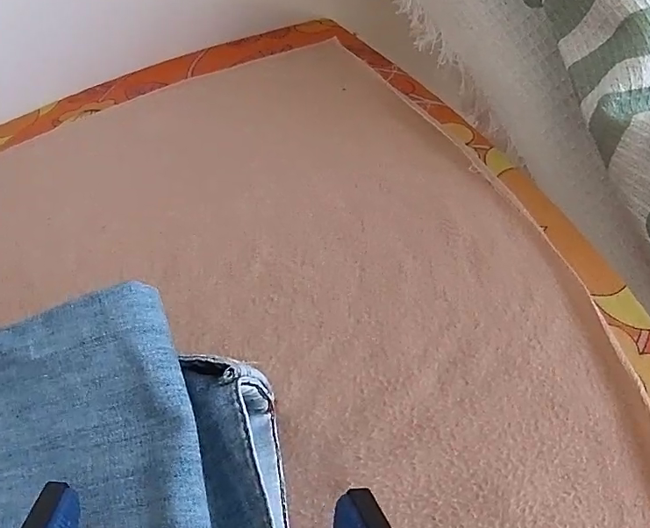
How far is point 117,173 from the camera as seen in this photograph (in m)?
0.373

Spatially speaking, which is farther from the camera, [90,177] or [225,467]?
[90,177]

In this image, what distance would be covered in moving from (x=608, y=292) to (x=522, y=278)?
0.161ft

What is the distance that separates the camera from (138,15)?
0.482 m

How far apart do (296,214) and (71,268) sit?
0.455ft

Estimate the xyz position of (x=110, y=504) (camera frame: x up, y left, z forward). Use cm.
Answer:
(-7.3, 6.4, 14.4)

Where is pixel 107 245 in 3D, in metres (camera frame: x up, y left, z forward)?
(0.014, 0.132, 0.314)

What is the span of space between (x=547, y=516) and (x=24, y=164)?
45.3 centimetres

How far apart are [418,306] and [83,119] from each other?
14.20 inches

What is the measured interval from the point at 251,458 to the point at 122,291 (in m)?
0.072

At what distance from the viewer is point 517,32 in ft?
1.160

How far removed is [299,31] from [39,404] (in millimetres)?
481

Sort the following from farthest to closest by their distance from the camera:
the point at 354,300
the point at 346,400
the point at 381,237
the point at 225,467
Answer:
the point at 381,237, the point at 354,300, the point at 346,400, the point at 225,467

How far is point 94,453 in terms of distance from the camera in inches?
6.08

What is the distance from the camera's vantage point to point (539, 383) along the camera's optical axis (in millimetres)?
220

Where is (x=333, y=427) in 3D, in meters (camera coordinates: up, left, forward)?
(-0.066, -0.005, 0.213)

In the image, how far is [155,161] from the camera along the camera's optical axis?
14.79 inches

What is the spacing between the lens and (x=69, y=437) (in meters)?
0.158

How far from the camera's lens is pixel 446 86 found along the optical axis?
41.5 centimetres

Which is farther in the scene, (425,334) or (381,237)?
(381,237)

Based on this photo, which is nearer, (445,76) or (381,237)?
(381,237)

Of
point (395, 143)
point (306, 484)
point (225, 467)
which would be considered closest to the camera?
point (225, 467)

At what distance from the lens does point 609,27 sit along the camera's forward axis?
0.277 metres
